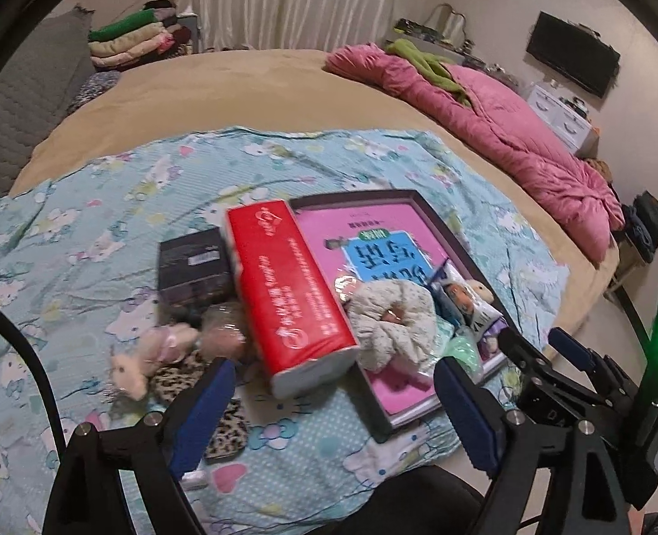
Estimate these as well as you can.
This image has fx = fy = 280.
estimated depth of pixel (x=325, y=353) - 7.7 inches
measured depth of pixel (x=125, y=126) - 20.4 inches
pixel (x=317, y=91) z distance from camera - 31.0 inches
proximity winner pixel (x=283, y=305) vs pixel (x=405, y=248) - pixel (x=283, y=305)
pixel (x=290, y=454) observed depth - 8.2 inches
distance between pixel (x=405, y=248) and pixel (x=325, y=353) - 9.6 inches
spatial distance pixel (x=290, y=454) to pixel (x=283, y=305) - 5.4 inches
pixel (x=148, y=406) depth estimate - 8.1 inches
